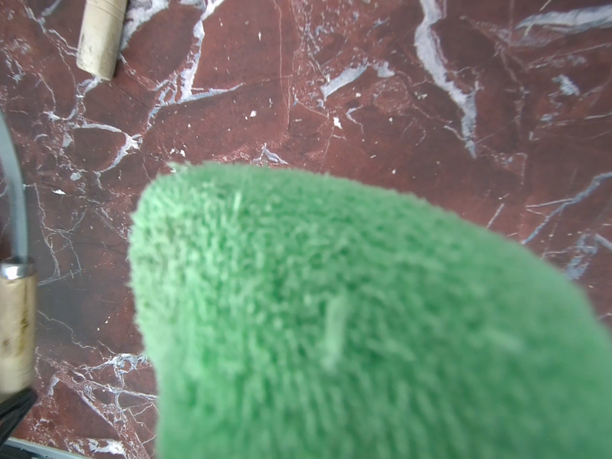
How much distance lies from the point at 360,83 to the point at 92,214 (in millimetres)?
269

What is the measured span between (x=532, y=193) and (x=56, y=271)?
1.413 ft

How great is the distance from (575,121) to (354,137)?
133 millimetres

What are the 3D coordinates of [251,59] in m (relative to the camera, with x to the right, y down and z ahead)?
(-0.042, -0.121, 0.193)

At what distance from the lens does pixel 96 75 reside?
0.221 metres

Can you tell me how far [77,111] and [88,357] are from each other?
241 mm

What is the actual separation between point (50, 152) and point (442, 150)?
1.154ft

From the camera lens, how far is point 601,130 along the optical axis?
0.162 meters

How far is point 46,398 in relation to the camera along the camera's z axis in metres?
0.305

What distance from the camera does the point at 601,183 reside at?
0.166 metres

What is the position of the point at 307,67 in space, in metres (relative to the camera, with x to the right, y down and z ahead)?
(0.001, -0.110, 0.187)

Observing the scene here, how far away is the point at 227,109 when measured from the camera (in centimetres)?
20.3

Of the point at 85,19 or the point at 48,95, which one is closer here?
the point at 85,19

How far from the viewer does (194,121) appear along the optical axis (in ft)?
0.688

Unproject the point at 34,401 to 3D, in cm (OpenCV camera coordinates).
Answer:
(-23.8, 14.1, 21.8)

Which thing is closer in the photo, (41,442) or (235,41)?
(235,41)

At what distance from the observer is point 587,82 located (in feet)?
0.522

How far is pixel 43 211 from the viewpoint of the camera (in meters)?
0.257

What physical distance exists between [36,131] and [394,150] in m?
0.336

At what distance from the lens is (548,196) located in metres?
0.173

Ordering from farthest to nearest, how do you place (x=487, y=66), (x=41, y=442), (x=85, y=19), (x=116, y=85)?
(x=41, y=442), (x=116, y=85), (x=85, y=19), (x=487, y=66)

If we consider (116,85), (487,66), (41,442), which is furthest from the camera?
(41,442)

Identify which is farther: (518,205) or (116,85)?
(116,85)
